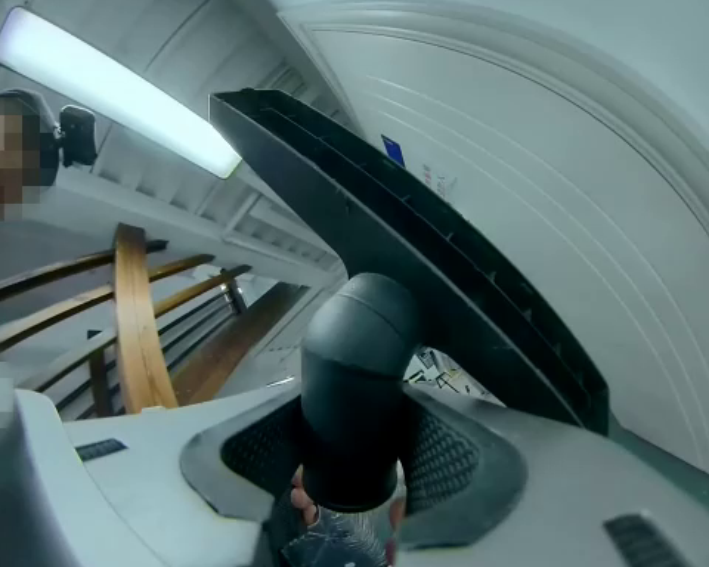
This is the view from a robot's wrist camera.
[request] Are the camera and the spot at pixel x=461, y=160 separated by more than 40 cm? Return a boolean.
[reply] true
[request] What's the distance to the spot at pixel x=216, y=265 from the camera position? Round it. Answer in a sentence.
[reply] Seen from the camera, the spot at pixel x=216, y=265 lies at a depth of 148 cm.
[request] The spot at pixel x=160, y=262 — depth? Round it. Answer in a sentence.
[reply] The spot at pixel x=160, y=262 is at a depth of 115 cm.
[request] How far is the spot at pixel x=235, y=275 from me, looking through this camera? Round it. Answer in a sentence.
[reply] The range from the camera to the spot at pixel x=235, y=275 is 151 cm.
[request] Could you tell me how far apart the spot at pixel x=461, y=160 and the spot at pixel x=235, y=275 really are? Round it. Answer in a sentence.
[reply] distance from the spot at pixel x=461, y=160 to the spot at pixel x=235, y=275 is roughly 155 cm
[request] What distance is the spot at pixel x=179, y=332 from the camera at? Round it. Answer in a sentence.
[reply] In camera coordinates, the spot at pixel x=179, y=332 has a depth of 215 cm.
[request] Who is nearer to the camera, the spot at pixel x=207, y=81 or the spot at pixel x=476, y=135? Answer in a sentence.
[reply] Looking at the spot at pixel x=207, y=81 and the spot at pixel x=476, y=135, the camera sits closer to the spot at pixel x=476, y=135.
